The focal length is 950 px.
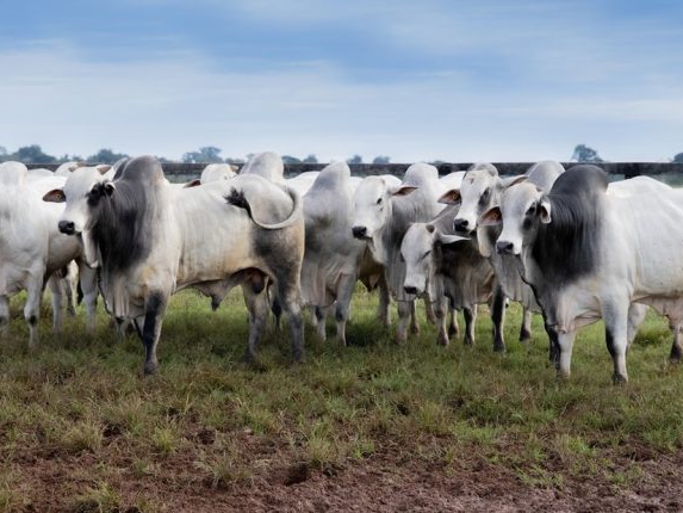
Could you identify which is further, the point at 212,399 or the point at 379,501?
the point at 212,399

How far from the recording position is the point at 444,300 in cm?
861

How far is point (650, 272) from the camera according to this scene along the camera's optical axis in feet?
22.3

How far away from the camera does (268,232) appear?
778 cm

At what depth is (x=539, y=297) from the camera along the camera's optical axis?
698 cm

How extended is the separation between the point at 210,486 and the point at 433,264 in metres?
3.73

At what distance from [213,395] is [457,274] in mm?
2837

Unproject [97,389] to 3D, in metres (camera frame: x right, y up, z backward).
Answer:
(-1.76, -0.96, -6.82)

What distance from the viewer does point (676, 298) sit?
7103 mm

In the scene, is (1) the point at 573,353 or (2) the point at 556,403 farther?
(1) the point at 573,353

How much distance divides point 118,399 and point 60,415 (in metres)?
0.42

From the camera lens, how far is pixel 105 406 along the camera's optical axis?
20.5ft

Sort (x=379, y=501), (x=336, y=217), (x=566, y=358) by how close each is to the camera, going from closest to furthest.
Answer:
(x=379, y=501)
(x=566, y=358)
(x=336, y=217)

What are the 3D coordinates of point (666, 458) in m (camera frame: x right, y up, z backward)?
(1.92, -1.19, -5.57)

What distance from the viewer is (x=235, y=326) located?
9.35 m

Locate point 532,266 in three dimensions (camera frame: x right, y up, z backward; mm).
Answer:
(1388, -74, -6891)

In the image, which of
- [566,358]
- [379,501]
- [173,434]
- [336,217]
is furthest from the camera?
[336,217]

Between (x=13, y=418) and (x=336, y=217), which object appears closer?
(x=13, y=418)

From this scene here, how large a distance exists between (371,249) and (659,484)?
155 inches

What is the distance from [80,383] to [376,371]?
2.24m

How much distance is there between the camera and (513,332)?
31.2 feet

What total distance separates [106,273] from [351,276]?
230 centimetres

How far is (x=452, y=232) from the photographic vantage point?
28.1ft
